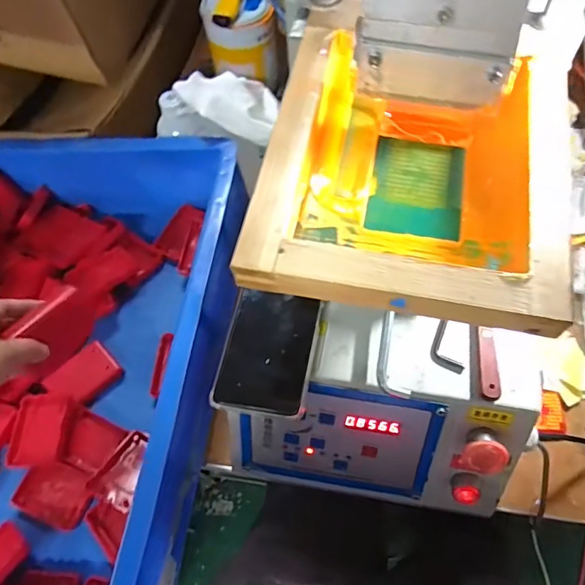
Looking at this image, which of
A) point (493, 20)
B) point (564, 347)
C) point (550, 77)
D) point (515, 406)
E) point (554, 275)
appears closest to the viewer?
point (554, 275)

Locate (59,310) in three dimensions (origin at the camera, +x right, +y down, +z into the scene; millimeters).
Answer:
(-283, 24, 624)

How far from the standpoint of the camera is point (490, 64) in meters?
0.318

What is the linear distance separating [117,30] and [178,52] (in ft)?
0.412

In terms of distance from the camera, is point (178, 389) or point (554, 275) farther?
point (178, 389)

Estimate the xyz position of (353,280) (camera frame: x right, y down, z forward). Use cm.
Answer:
(3.7, -0.7, 28.8)

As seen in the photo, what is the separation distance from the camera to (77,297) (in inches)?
25.02

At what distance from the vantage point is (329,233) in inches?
12.98

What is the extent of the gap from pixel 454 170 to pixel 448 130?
34 mm

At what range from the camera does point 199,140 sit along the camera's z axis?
2.152 feet

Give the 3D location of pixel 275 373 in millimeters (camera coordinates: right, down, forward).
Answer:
(-13, 70, 412)

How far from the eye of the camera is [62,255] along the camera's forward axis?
67.9cm

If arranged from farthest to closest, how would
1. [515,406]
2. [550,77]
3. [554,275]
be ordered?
1. [515,406]
2. [550,77]
3. [554,275]

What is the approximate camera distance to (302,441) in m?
0.465

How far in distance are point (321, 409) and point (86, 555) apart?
0.970 ft

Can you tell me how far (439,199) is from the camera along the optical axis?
337 millimetres

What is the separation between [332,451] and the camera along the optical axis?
1.524 ft

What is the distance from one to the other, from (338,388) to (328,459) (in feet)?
0.311

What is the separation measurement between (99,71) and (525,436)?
743mm

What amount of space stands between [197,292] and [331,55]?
0.261 metres

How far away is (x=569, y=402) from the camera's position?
55.2 centimetres

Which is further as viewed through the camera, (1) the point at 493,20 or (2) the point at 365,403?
(2) the point at 365,403

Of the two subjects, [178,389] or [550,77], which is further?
[178,389]
